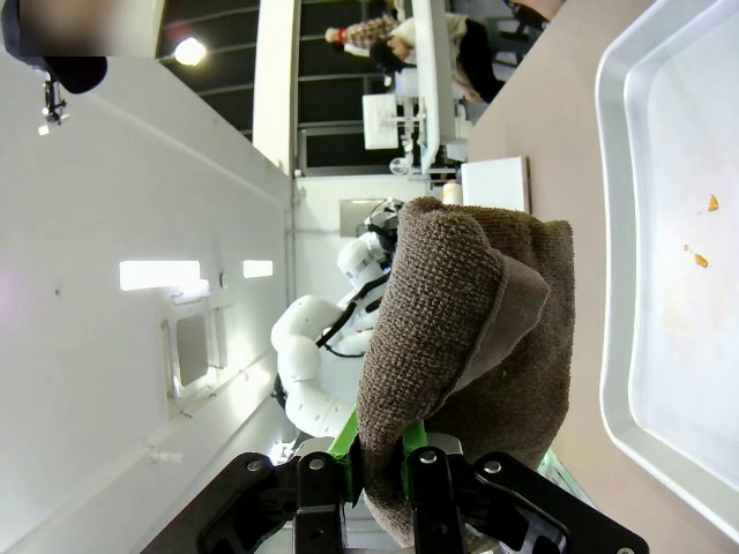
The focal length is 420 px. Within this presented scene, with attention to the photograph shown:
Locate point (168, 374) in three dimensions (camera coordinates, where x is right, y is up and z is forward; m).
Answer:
(-1.440, -0.632, 2.734)

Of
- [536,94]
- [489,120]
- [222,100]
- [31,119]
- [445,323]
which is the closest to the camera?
[445,323]

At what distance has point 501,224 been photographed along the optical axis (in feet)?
0.492

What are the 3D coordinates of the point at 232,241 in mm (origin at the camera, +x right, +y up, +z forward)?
(-1375, 443, 4068)

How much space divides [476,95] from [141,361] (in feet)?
8.844

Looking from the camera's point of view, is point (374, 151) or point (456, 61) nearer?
point (456, 61)

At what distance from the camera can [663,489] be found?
0.268 meters

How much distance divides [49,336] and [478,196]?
2006 millimetres

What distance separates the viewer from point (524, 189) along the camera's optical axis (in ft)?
2.034

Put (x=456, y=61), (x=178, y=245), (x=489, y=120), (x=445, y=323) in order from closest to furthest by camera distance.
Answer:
(x=445, y=323) < (x=489, y=120) < (x=456, y=61) < (x=178, y=245)

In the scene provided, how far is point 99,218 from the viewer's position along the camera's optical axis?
206.8 cm

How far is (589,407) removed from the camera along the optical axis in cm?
43.6

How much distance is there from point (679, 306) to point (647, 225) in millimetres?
82

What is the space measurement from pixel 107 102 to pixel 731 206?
2803 millimetres

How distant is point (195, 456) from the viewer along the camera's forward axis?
294.3cm

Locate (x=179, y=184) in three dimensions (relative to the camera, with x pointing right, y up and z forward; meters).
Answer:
(-1.490, 0.797, 3.013)

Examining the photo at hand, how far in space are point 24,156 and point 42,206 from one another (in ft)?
0.884

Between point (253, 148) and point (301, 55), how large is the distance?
178.2 cm

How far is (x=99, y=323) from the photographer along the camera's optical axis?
203.7 centimetres

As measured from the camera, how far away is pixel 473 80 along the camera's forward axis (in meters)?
2.242

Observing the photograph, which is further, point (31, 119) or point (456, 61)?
point (456, 61)

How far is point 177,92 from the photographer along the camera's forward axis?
288.4cm

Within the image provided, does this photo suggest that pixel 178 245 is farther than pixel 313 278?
No
